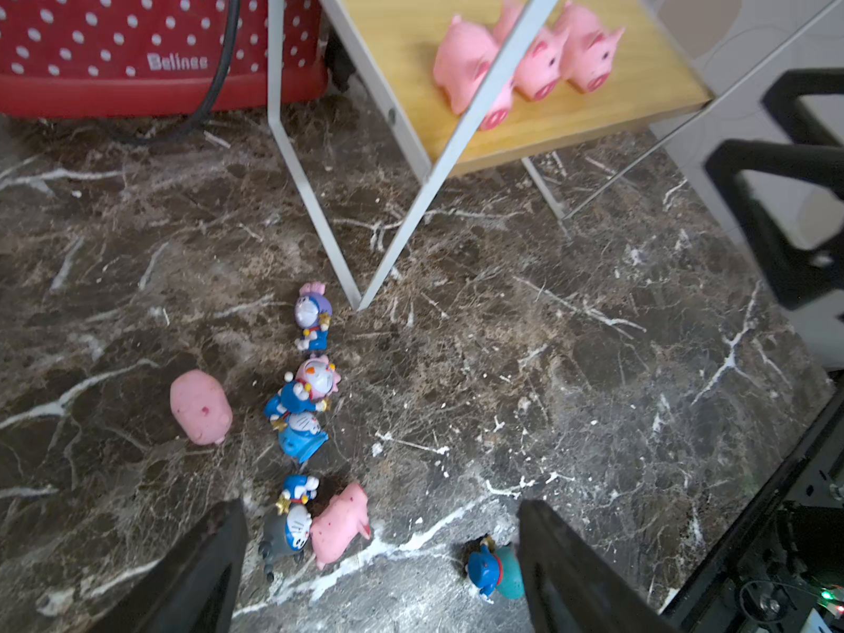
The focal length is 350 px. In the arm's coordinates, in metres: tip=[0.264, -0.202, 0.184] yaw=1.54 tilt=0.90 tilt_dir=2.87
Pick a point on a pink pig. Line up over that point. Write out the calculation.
Pink pig: at (340, 525)
Where the gripper would land: (311, 492)
Offset right in the picture ≈ 0.018 m
Offset up in the picture ≈ -0.017 m
Picture right, in the arm's axes = (cos(yaw), sin(yaw)) = (cos(1.54), sin(1.54)) = (0.031, 1.000)
Picture up, in the arm's axes = (-sin(yaw), cos(yaw)) = (-1.000, 0.031)
Move = offset right × picture right + offset up × picture up = 0.018 × (0.031, 1.000) + (-0.017) × (-1.000, 0.031) = (0.018, 0.017) m
Goal = tip + move = (0.264, -0.202) + (0.018, 0.017) = (0.282, -0.185) m
Distance to move = √(0.018² + 0.017²) = 0.025 m
Lined up before the move (within 0.02 m)? 0.025 ≥ 0.02, so no
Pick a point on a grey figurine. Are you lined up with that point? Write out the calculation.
Grey figurine: at (288, 535)
Where the gripper would land: (311, 492)
Offset right in the picture ≈ -0.014 m
Offset up in the picture ≈ -0.021 m
Picture right, in the arm's axes = (cos(yaw), sin(yaw)) = (cos(1.54), sin(1.54)) = (0.031, 1.000)
Picture up, in the arm's axes = (-sin(yaw), cos(yaw)) = (-1.000, 0.031)
Move = offset right × picture right + offset up × picture up = -0.014 × (0.031, 1.000) + (-0.021) × (-1.000, 0.031) = (0.021, -0.015) m
Goal = tip + move = (0.264, -0.202) + (0.021, -0.015) = (0.285, -0.217) m
Distance to move = √(0.021² + (-0.015)²) = 0.026 m
Lined up (within 0.02 m)? 0.026 ≥ 0.02, so no
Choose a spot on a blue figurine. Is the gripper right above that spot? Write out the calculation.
Blue figurine: at (493, 567)
Where the gripper would land: (311, 492)
Offset right in the picture ≈ 0.129 m
Offset up in the picture ≈ -0.046 m
Picture right, in the arm's axes = (cos(yaw), sin(yaw)) = (cos(1.54), sin(1.54)) = (0.031, 1.000)
Picture up, in the arm's axes = (-sin(yaw), cos(yaw)) = (-1.000, 0.031)
Move = offset right × picture right + offset up × picture up = 0.129 × (0.031, 1.000) + (-0.046) × (-1.000, 0.031) = (0.050, 0.128) m
Goal = tip + move = (0.264, -0.202) + (0.050, 0.128) = (0.314, -0.074) m
Distance to move = √(0.050² + 0.128²) = 0.137 m
Lined up (within 0.02 m)? 0.137 ≥ 0.02, so no
